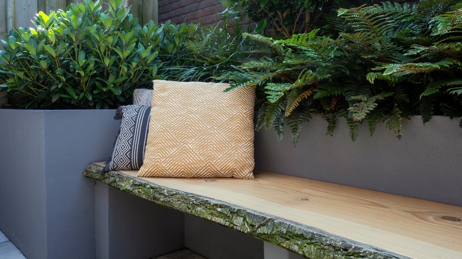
Q: Does the spot at pixel (92, 210) appear closer to the camera than the tan geometric cushion located at (199, 132) in this picture?
A: no
Q: Does the spot at pixel (163, 119) appear closer to the camera than the spot at pixel (252, 222) in this picture?
A: no
Q: Let me know the depth of the spot at pixel (132, 146). Answer in a sentence.
A: Relative to the camera, the spot at pixel (132, 146) sits at a depth of 7.2 ft.
Q: Is the gray patterned pillow located at (130, 139) more distant from the camera than 3 ft?
A: yes
